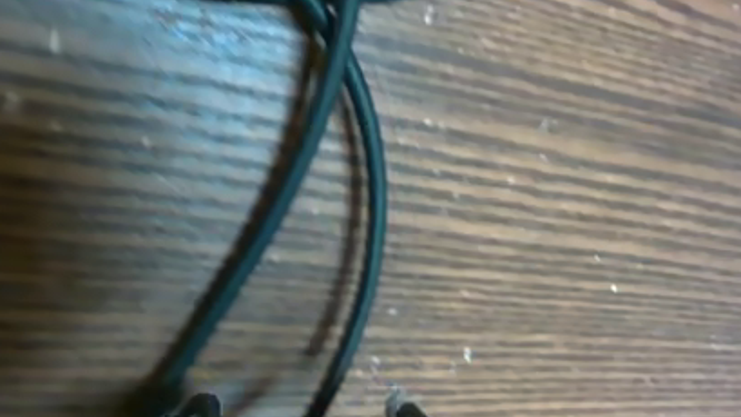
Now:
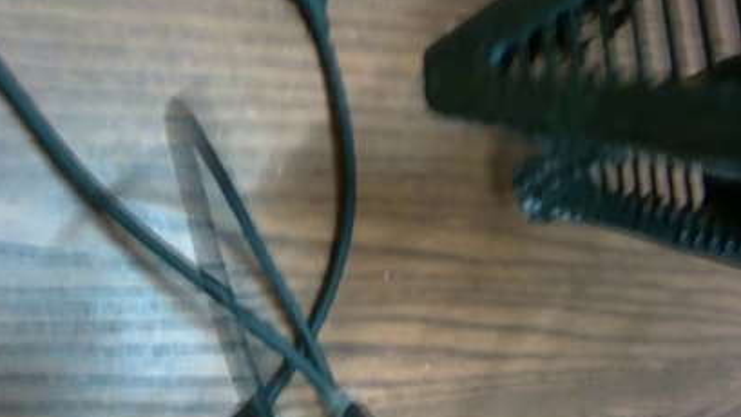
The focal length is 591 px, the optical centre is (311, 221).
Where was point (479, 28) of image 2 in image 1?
moved
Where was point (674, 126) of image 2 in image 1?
moved
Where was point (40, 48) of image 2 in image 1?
out of view
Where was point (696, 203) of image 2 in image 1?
out of view
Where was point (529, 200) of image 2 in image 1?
out of view
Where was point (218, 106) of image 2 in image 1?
out of view
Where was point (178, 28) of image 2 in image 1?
out of view
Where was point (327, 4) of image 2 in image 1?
out of view
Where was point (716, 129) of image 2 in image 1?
out of view
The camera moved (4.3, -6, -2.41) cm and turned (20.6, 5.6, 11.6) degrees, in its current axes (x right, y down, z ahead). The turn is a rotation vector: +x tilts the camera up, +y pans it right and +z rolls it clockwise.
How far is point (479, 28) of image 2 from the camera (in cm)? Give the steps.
In image 1: it moved, so can't triangulate
Depth ≈ 11.4 cm
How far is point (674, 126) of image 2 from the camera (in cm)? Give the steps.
In image 1: it moved, so can't triangulate
Depth ≈ 9.0 cm
